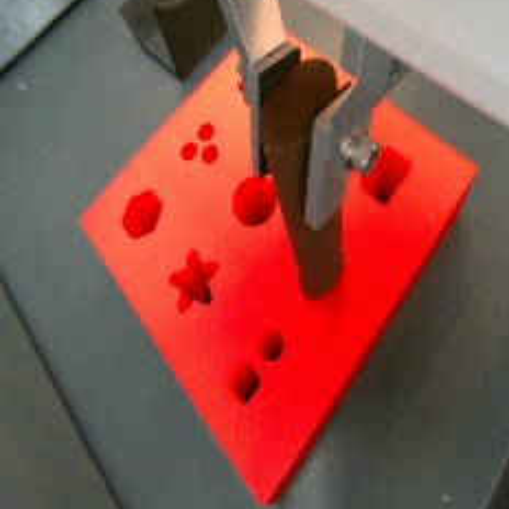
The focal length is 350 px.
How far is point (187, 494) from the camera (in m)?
0.25
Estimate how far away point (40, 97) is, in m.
0.43
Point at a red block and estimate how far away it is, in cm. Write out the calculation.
Position in the image: (213, 286)
Edge pixels: (122, 172), (378, 337)
Apparent span = √((378 − 122)² + (337 − 172)²) = 305 px
True span ≈ 23.4 cm
Depth = focal length × true span / apparent span = 350 × 23.4 / 305 = 26.9 cm
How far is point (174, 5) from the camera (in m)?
0.35
